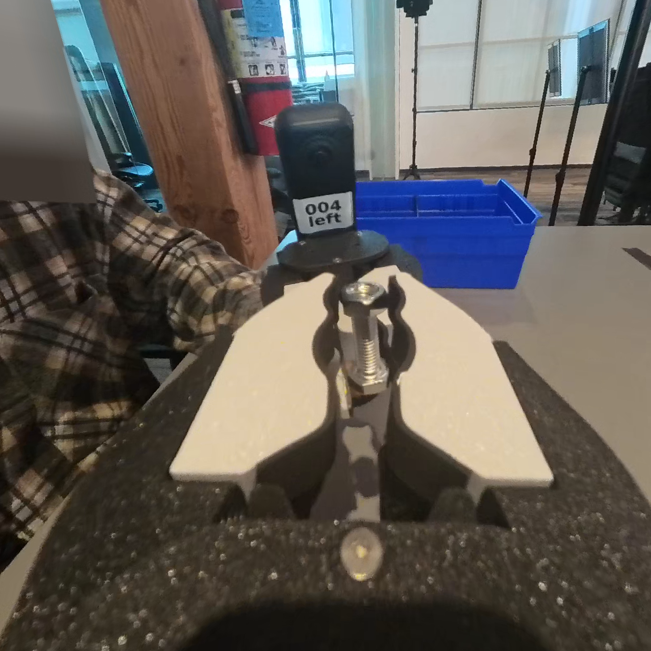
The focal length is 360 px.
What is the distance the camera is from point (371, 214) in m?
0.62

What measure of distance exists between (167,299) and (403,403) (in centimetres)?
39.1

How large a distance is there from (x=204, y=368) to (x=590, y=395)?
0.33 meters

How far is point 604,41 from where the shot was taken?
1293 millimetres

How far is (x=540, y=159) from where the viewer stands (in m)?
4.14

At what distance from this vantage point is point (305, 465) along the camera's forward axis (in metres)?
0.07

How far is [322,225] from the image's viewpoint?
25.1cm

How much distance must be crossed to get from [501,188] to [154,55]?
2.107 ft

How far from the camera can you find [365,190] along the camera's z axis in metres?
0.61

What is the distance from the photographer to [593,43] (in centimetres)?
136.1

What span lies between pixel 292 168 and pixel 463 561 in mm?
211

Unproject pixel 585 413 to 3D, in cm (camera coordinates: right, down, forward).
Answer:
(21.5, 7.2, 27.9)

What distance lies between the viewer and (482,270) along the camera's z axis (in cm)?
44.4

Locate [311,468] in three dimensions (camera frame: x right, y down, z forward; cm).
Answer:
(-0.2, 2.8, 7.4)

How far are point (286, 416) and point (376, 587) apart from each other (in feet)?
0.11

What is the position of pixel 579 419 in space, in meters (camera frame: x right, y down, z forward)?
(0.052, 0.019, 0.070)

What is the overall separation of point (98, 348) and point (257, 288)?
0.16 metres

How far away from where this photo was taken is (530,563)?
0.05 metres
